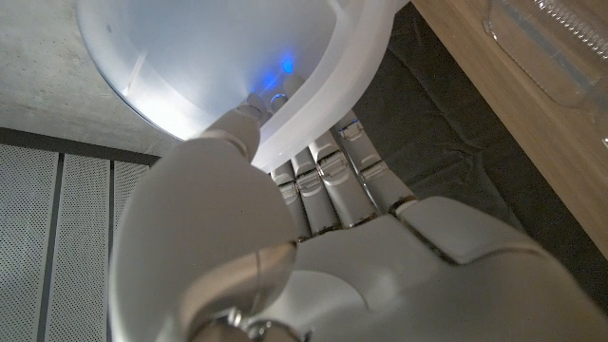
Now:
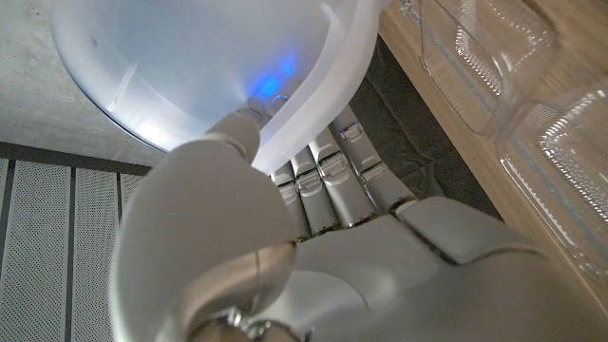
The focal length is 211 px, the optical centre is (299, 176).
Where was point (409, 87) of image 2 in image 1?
[453, 67]
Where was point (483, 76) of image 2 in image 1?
[576, 32]
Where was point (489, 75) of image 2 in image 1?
[587, 30]
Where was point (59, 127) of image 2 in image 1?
[99, 123]
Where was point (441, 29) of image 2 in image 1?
out of view
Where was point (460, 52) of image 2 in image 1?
[541, 6]
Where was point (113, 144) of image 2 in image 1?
[146, 139]
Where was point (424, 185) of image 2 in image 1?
[470, 177]
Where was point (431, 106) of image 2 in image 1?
[481, 87]
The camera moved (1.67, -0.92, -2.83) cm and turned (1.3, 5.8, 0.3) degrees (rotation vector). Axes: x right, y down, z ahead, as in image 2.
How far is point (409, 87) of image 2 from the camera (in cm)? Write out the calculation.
Same point in image 1: (453, 67)
Lens distortion: small, but non-square pixels can throw off triangulation
Depth by eye ≈ 60.4 cm
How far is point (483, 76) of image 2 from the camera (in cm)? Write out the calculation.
Same point in image 1: (576, 32)
Lens distortion: small, but non-square pixels can throw off triangulation
Depth by eye ≈ 25.7 cm
